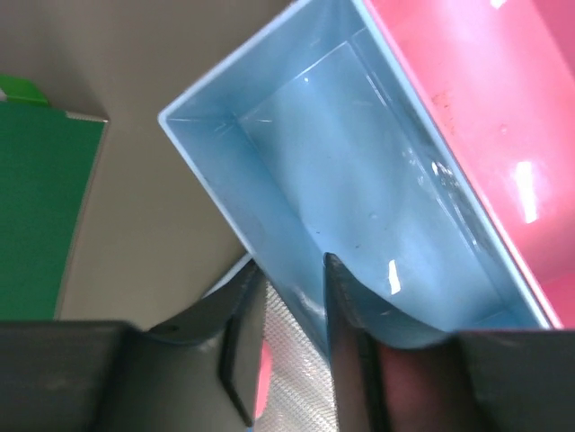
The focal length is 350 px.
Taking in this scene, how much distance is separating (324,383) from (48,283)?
18.5cm

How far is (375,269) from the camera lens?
0.645 feet

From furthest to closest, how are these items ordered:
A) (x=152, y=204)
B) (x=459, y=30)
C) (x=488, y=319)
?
1. (x=152, y=204)
2. (x=488, y=319)
3. (x=459, y=30)

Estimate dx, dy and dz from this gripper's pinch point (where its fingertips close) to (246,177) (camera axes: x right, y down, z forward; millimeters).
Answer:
(-21, -37, 9)

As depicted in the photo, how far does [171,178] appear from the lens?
20.5cm

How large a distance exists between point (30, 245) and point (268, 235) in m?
0.147

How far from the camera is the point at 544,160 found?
6.60 inches

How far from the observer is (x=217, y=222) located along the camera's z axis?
205 millimetres

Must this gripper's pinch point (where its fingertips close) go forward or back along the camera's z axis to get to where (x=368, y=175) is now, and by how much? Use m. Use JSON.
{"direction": "forward", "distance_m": 0.035}

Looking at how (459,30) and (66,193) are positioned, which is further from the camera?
(66,193)

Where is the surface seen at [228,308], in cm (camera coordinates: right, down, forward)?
(-1.6, 2.3, 8.8)

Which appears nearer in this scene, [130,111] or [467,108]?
[467,108]

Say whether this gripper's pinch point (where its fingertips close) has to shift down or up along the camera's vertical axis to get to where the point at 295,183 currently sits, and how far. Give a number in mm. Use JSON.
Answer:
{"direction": "up", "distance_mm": 37}

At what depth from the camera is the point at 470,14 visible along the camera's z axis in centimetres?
16.1

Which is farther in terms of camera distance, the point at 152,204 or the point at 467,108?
the point at 152,204

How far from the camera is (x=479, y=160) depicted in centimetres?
17.3

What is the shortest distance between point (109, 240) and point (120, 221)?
16 millimetres

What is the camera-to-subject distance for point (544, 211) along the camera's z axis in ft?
0.566

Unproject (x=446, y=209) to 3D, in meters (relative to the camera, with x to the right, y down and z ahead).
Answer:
(0.080, -0.004, 0.181)

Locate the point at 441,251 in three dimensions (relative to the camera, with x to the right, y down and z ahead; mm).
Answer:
(80, 19, 188)

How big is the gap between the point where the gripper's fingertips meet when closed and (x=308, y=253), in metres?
0.030

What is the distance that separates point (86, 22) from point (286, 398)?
0.251 meters

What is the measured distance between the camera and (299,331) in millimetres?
209

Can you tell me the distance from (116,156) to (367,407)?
0.658ft

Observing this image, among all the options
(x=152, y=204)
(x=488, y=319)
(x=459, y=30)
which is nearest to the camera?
(x=459, y=30)

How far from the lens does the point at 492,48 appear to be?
0.162m
